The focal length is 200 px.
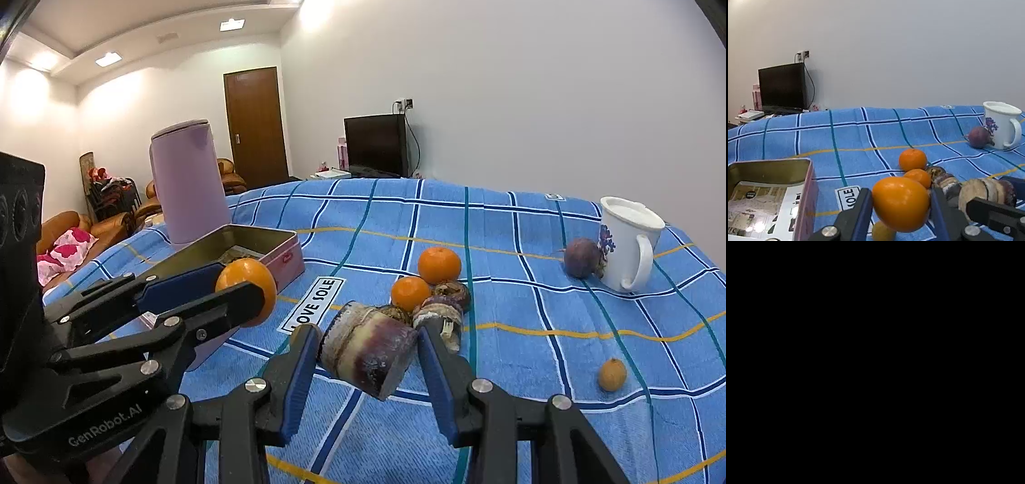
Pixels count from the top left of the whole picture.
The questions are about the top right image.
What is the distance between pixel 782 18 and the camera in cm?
181.2

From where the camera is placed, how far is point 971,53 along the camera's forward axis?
3.830 feet

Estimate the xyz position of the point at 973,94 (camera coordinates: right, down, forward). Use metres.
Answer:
(0.653, -0.190, 1.228)

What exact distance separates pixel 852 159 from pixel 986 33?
1240 millimetres

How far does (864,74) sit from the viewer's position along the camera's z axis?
156.1 centimetres

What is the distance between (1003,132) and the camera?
37.7 cm

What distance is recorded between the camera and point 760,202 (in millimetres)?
232

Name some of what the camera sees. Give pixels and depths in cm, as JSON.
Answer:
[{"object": "small yellow fruit", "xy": [883, 233], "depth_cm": 17.3}, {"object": "open pink tin", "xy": [744, 210], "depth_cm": 21.2}]

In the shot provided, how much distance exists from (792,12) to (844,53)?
867mm

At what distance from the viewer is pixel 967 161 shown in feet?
1.103

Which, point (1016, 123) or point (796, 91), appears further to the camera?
point (796, 91)

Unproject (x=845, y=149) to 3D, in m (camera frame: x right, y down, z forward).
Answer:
(-0.060, 0.055, 0.377)

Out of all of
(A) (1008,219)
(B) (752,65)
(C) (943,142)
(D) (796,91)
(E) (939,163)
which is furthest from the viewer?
(B) (752,65)

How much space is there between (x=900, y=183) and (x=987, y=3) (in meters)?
1.426

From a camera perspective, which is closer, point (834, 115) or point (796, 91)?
point (834, 115)

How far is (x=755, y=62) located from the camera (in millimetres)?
2172

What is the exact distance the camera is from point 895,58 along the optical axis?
4.659 ft

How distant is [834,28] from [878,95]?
71.9 centimetres
